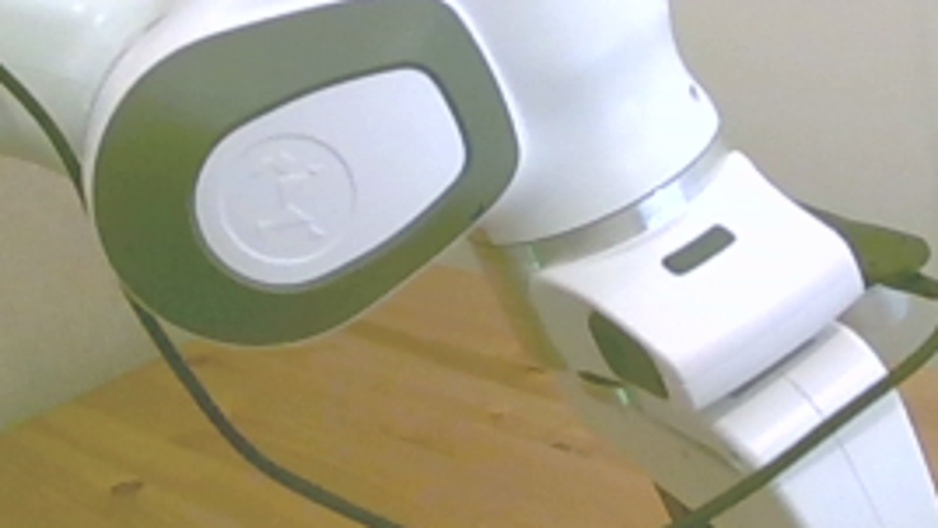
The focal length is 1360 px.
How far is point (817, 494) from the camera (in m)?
0.356
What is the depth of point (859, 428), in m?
0.361
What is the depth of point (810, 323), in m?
0.361
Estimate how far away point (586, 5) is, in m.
0.373
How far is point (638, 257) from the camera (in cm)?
38.6
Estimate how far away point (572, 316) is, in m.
0.390
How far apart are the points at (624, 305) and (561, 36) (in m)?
0.076
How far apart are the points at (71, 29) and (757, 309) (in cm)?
23.9
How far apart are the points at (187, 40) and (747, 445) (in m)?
0.178
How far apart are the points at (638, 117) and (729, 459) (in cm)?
10.5
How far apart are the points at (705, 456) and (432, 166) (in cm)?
13.4
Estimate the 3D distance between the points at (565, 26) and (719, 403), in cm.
10.9
